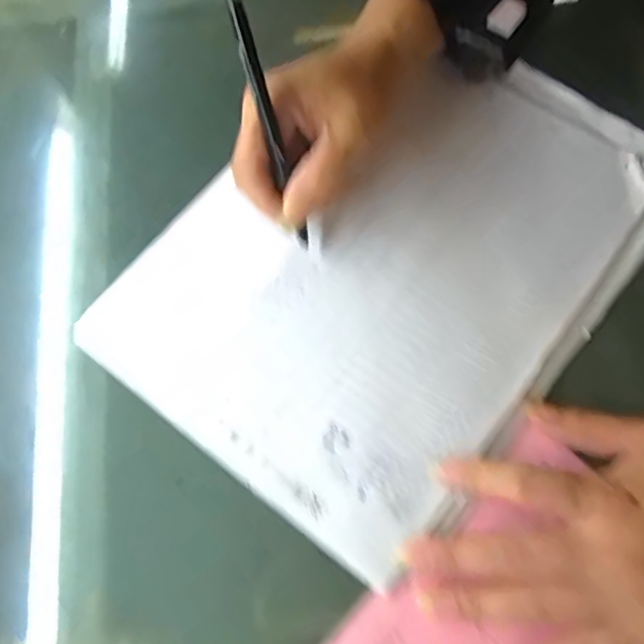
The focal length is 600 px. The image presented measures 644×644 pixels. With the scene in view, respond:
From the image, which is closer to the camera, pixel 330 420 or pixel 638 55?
pixel 330 420

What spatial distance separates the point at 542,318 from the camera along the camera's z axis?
0.335 m

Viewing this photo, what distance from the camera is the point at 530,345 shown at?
33.2 centimetres

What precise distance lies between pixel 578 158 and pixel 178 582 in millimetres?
332

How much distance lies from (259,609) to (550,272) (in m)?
0.237

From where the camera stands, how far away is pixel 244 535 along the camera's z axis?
13.26 inches

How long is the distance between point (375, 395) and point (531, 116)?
20.3cm

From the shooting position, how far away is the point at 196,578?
0.330m

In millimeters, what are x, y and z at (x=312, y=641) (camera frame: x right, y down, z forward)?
(-5, 153, 308)

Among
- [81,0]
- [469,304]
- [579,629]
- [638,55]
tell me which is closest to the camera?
[579,629]

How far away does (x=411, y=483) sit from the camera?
0.315 m

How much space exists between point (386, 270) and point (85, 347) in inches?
6.97

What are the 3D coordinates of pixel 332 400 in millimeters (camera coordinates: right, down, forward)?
(5, 40, 328)

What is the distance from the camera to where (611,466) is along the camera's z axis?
304mm

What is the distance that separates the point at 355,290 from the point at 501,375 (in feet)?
0.302

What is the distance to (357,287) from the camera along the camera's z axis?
0.346 meters

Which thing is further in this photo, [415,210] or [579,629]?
[415,210]

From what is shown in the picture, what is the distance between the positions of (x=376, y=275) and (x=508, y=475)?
12.6 cm

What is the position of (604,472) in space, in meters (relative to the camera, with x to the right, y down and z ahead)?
(0.138, 0.072, 0.304)

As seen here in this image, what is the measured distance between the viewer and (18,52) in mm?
456

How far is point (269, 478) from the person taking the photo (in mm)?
320

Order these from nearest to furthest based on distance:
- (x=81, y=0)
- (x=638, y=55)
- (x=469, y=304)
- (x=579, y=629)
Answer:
(x=579, y=629) < (x=469, y=304) < (x=638, y=55) < (x=81, y=0)

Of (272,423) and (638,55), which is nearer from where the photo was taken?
(272,423)
